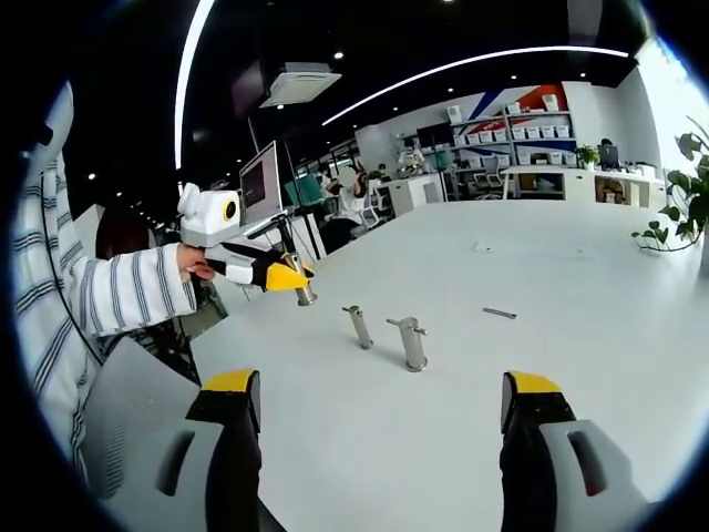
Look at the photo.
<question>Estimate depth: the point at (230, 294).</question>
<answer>Looks like 1871 millimetres.</answer>
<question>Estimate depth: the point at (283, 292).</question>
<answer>Looks like 565 millimetres.</answer>
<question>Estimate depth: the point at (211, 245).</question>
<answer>Looks like 228 millimetres.</answer>
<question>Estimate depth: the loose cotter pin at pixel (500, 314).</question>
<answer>Looks like 286 millimetres.</answer>
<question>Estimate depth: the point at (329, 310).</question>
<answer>Looks like 422 millimetres.</answer>
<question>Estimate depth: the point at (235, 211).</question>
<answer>Looks like 258 millimetres.</answer>
